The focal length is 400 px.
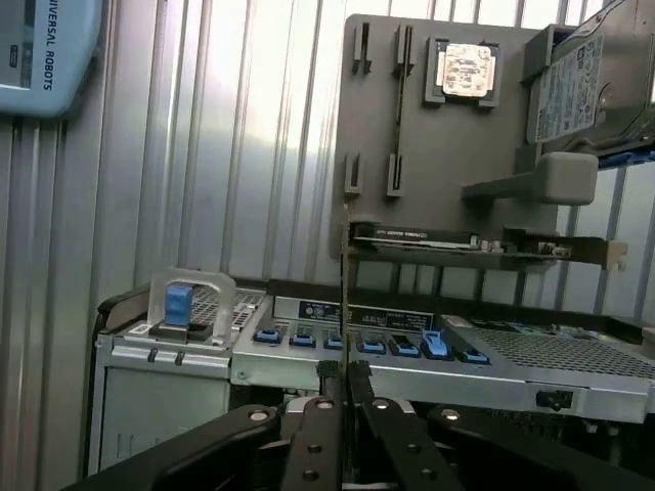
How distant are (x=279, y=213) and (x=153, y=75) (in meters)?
0.168

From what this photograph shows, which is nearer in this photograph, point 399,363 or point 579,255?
point 399,363

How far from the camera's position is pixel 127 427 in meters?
0.214

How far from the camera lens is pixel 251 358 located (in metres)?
0.208

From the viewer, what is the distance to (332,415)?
10.2 cm

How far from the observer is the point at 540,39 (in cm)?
32.9

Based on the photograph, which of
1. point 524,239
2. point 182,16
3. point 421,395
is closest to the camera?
point 421,395

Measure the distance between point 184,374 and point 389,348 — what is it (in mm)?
117

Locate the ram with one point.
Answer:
(343, 297)

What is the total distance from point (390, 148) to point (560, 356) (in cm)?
21.0

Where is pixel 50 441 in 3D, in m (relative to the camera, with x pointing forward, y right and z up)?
(0.373, -0.258, -0.179)

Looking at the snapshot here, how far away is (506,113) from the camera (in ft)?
1.178

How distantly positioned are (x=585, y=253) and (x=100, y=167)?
1.310 feet

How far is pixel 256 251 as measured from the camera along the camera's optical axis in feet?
1.215

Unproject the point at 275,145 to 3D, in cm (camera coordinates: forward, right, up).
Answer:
(36.4, -4.6, 9.5)

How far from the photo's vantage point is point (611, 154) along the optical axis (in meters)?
0.253

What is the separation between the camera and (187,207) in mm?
366
